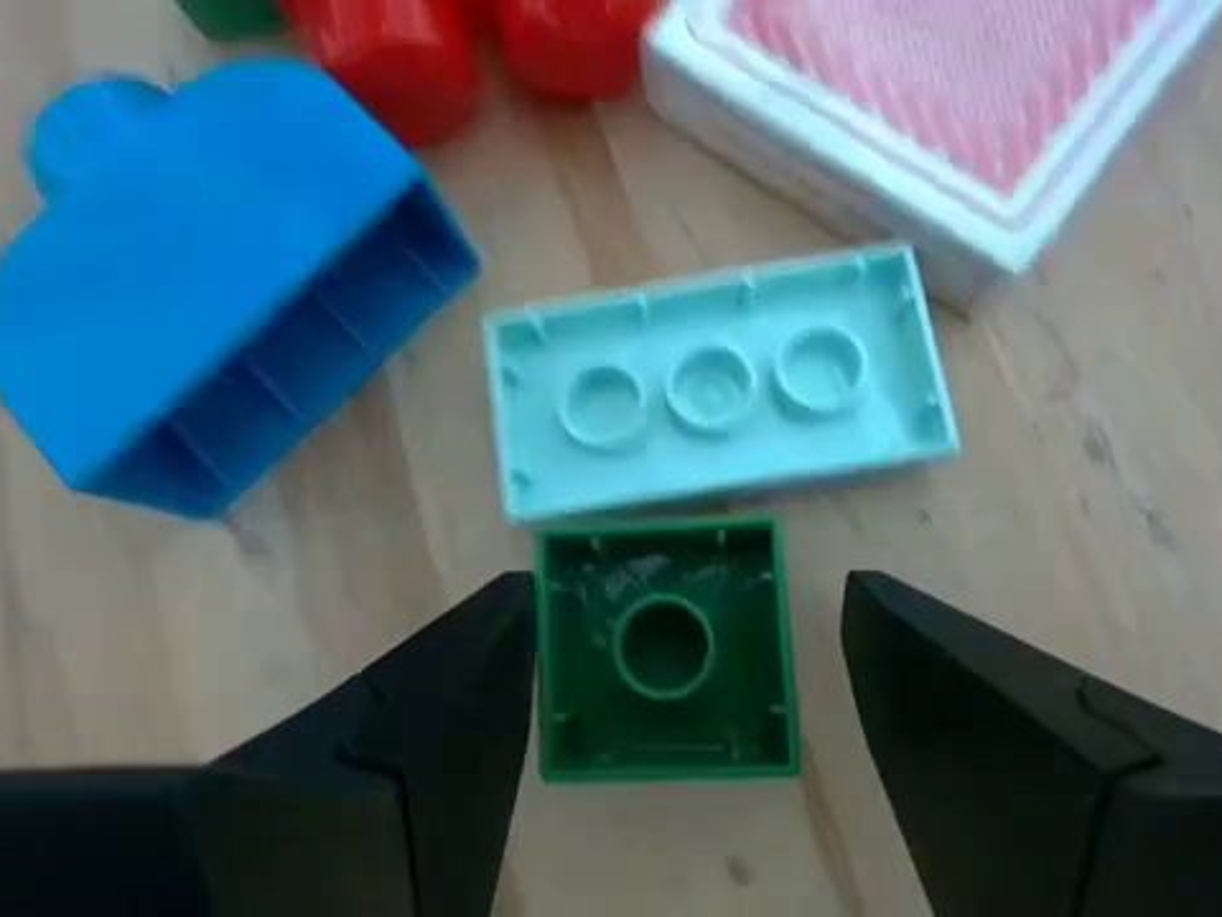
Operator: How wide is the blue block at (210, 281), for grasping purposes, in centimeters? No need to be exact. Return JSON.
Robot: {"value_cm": 6}
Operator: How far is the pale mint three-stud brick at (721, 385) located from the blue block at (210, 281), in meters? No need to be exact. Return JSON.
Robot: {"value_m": 0.07}
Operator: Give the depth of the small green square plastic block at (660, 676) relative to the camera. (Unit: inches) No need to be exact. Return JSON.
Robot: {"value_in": 4}
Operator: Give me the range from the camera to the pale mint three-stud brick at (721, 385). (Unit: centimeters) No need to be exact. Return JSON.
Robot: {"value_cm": 12}
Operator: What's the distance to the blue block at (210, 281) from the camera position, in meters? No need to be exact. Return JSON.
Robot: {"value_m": 0.11}
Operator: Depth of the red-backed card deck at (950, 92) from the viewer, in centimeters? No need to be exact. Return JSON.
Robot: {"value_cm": 12}
